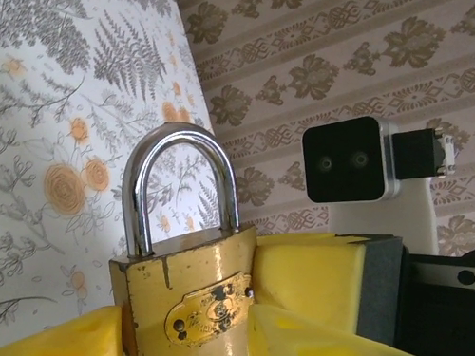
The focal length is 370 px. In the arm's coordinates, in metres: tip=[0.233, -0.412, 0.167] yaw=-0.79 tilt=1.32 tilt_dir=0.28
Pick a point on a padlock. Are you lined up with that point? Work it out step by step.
Padlock: at (181, 288)
Going straight down, the gripper lands at: (190, 324)
Error right in the image: about -0.006 m
Error up in the image: about 0.008 m
Image right, in the arm's axes = (cos(yaw), sin(yaw)) = (cos(-0.79), sin(-0.79)) = (0.704, -0.710)
Image up, in the arm's axes = (-sin(yaw), cos(yaw)) = (0.710, 0.704)
Move = error right * image right + error up * image up = -0.006 * (0.704, -0.710) + 0.008 * (0.710, 0.704) = (0.001, 0.010) m
Target = tip + move = (0.233, -0.412) + (0.001, 0.010) = (0.234, -0.402) m
Distance to move = sqrt(0.001^2 + 0.010^2) = 0.010 m
Lined up (within 0.02 m)? 0.010 < 0.02, so yes
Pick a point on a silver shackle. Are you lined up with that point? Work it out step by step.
Silver shackle: at (171, 134)
Going straight down, the gripper lands at: (190, 324)
Error right in the image: about -0.021 m
Error up in the image: about 0.045 m
Image right, in the arm's axes = (cos(yaw), sin(yaw)) = (cos(-0.79), sin(-0.79)) = (0.704, -0.710)
Image up, in the arm's axes = (-sin(yaw), cos(yaw)) = (0.710, 0.704)
Move = error right * image right + error up * image up = -0.021 * (0.704, -0.710) + 0.045 * (0.710, 0.704) = (0.017, 0.047) m
Target = tip + move = (0.233, -0.412) + (0.017, 0.047) = (0.250, -0.365) m
Distance to move = sqrt(0.017^2 + 0.047^2) = 0.050 m
Lined up (within 0.02 m)? 0.050 >= 0.02, so no
